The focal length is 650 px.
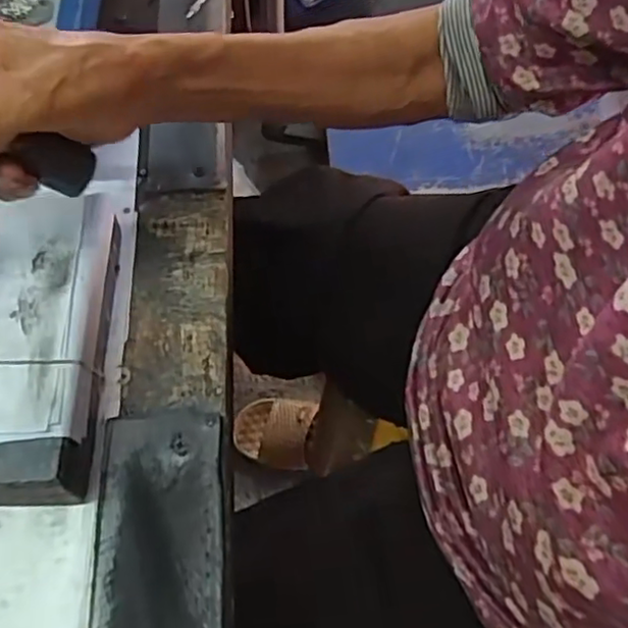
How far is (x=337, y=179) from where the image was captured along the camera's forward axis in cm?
57.9

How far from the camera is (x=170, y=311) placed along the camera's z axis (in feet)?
1.203

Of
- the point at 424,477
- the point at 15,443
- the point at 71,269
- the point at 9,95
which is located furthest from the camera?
the point at 424,477

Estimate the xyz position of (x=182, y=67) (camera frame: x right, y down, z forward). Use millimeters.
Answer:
(-60, -113, 276)

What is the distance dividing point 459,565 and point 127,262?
0.237m

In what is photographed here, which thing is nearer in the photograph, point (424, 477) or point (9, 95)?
point (9, 95)

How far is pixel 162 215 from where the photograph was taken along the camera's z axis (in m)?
0.393

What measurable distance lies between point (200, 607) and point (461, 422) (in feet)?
0.502

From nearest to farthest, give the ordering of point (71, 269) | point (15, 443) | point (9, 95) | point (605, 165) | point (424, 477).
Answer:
point (9, 95) < point (605, 165) < point (15, 443) < point (71, 269) < point (424, 477)

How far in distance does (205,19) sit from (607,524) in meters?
0.415

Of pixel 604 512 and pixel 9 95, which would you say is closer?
pixel 9 95

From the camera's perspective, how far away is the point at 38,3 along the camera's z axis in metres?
0.437

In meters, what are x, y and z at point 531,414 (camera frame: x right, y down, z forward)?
(0.093, 0.040, 0.310)

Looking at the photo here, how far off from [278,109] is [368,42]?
6.2 cm

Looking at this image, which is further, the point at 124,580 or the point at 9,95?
the point at 124,580

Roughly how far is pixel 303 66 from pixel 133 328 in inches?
6.73

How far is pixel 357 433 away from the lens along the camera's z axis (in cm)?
57.4

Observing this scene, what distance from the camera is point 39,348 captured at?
0.307 metres

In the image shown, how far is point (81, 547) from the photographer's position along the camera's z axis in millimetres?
313

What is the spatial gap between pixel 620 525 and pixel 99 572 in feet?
0.688

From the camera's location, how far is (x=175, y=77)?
277 millimetres

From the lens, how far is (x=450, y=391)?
37.1 cm

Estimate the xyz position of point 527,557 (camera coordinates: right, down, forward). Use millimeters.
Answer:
(83, 93, 298)
